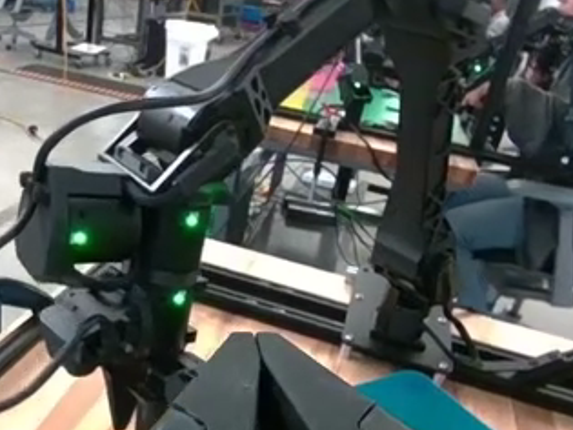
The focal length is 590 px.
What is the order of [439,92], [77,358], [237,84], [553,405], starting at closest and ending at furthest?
1. [77,358]
2. [237,84]
3. [439,92]
4. [553,405]

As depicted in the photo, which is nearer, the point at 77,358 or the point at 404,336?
the point at 77,358

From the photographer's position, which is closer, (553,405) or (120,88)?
(553,405)

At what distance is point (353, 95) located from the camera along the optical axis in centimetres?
182.9

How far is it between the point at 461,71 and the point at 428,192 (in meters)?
0.124

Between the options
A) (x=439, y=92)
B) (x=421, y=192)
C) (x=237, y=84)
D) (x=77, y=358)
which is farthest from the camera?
(x=421, y=192)

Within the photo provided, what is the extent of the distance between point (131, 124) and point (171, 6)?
5.513 m

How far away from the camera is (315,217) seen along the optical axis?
2.816 metres

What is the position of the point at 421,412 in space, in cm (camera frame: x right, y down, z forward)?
(12.3, 18.4, 55.7)

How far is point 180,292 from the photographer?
0.423m

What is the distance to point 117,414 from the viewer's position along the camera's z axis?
0.459 m

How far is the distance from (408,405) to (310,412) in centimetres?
52.6

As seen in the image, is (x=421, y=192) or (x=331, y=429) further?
(x=421, y=192)

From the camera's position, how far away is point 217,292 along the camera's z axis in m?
0.740

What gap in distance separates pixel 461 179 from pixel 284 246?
3.629 feet

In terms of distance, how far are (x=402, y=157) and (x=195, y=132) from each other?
26.8cm

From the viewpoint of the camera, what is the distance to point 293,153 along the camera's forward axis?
68.20 inches

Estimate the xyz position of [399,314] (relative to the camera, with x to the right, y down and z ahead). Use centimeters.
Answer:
(12.6, 11.4, 68.9)

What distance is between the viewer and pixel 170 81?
422mm

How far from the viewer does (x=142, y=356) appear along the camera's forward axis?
41.0 cm

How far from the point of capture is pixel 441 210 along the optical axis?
2.090 feet

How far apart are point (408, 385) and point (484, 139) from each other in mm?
1370

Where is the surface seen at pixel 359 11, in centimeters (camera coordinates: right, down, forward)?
(5.1, -14.7, 45.1)
